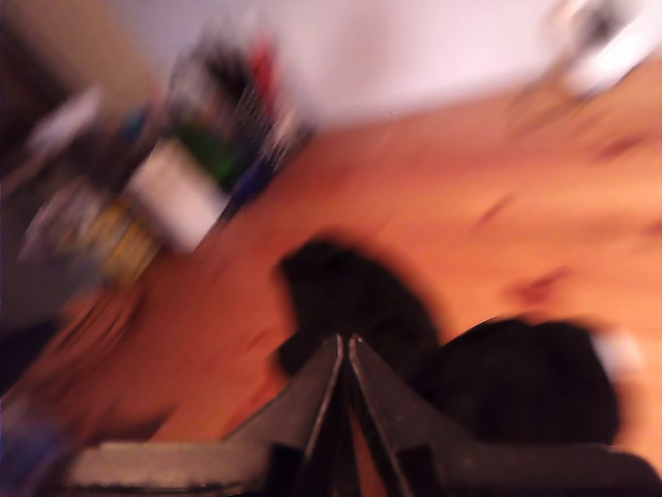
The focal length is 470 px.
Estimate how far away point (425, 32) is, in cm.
79.9
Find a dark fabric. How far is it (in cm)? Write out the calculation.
Pixel: (513, 380)
Endpoints: (412, 380), (608, 382)
Apparent size = √((608 - 412)² + (382 - 380)²) = 196 px
True size ≈ 14.6 cm
Depth = focal length × true size / apparent size = 470 × 14.6 / 196 = 35.0 cm
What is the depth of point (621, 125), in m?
0.57
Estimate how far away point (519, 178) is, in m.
0.58
